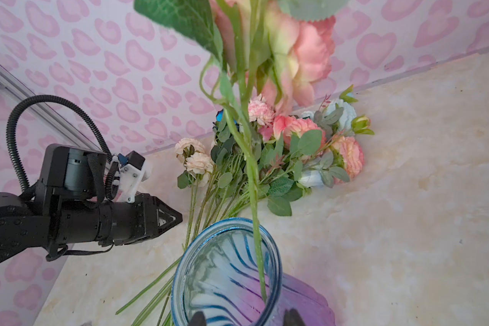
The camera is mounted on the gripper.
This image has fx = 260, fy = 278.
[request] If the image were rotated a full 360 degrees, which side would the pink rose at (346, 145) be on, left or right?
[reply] right
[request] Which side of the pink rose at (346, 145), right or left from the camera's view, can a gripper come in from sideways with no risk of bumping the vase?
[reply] right
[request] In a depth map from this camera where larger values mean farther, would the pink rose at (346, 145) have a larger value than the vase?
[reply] yes
